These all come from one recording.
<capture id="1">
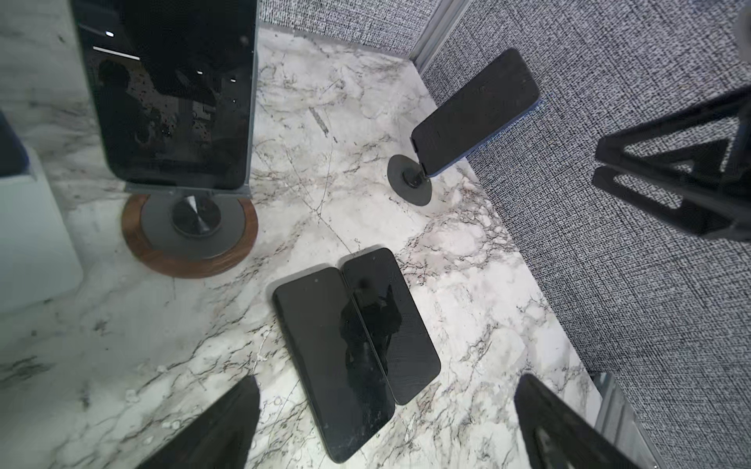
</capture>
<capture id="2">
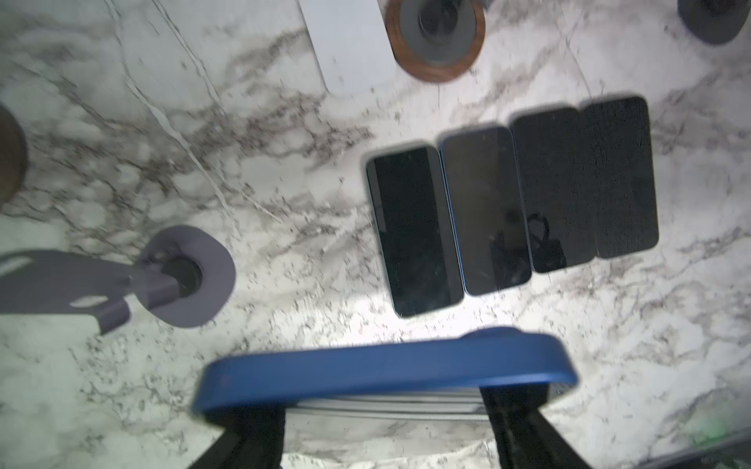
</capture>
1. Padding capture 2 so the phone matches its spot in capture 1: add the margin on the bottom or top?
Top
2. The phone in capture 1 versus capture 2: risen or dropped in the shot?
Dropped
